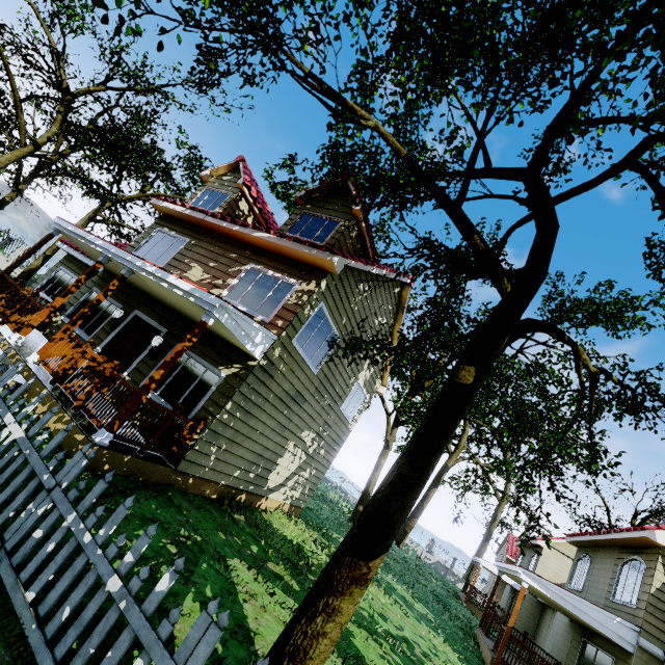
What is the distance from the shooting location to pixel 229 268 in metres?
9.84

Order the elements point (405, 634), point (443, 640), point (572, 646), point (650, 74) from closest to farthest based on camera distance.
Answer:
point (650, 74), point (405, 634), point (443, 640), point (572, 646)

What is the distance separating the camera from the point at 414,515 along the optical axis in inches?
1168

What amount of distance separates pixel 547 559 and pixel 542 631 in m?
4.08

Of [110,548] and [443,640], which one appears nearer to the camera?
[110,548]

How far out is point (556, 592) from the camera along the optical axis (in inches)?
425

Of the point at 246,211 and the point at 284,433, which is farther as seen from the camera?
the point at 246,211

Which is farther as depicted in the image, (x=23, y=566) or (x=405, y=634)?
(x=405, y=634)

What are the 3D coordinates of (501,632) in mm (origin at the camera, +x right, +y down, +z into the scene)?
(5943, 10551, 11703)

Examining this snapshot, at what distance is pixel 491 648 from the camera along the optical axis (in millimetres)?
11930

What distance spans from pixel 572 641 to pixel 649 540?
249 inches

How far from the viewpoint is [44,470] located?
3.19 m

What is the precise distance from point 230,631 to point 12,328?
27.4ft

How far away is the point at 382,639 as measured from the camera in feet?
23.0

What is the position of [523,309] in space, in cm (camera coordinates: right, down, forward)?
(260, -32, 453)

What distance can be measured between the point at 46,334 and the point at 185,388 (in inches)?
245

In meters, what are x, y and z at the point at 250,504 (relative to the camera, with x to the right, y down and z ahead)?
(-2.42, 5.11, 9.88)

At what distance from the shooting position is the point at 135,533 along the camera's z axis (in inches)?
179

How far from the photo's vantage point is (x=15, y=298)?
868 centimetres

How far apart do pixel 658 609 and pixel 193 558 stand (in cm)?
1381

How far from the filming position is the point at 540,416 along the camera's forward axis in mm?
7484

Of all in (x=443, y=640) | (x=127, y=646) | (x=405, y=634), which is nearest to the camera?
(x=127, y=646)

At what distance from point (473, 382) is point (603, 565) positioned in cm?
1635
